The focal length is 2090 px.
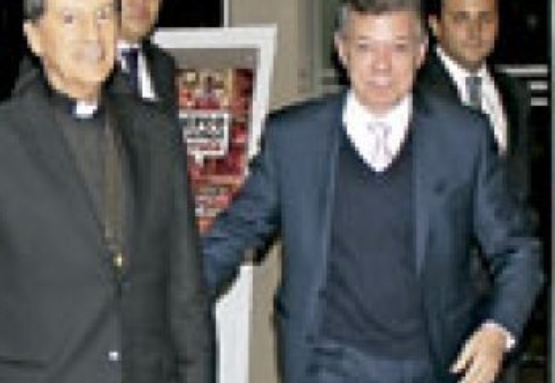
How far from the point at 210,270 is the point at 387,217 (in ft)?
1.40

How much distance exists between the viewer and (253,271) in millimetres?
8552

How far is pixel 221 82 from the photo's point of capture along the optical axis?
792 cm

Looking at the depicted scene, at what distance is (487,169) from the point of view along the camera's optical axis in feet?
15.3

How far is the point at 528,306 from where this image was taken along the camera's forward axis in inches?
183

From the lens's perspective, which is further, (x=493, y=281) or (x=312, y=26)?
(x=312, y=26)

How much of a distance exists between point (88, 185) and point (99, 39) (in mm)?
283

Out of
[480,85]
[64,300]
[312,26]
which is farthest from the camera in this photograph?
[312,26]

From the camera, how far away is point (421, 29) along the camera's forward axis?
15.0 ft

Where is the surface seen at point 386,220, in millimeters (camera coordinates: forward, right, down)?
(4539, 235, 62)

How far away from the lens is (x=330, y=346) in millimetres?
4558

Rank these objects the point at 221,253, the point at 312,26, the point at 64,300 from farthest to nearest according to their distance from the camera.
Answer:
the point at 312,26
the point at 221,253
the point at 64,300

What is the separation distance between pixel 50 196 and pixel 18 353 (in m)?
0.31

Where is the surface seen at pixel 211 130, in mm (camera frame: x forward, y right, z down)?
(7859, -246, -228)

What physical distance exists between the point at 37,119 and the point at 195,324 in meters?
0.52

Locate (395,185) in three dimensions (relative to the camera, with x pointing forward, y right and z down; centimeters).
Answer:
(456, 26, -1)

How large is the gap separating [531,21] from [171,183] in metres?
4.38

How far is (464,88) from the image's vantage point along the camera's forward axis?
235 inches

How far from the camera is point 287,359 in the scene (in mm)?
4604

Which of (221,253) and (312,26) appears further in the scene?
(312,26)

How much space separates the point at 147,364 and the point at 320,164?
73 centimetres

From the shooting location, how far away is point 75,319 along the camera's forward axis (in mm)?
3992

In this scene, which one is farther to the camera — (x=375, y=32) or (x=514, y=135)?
(x=514, y=135)
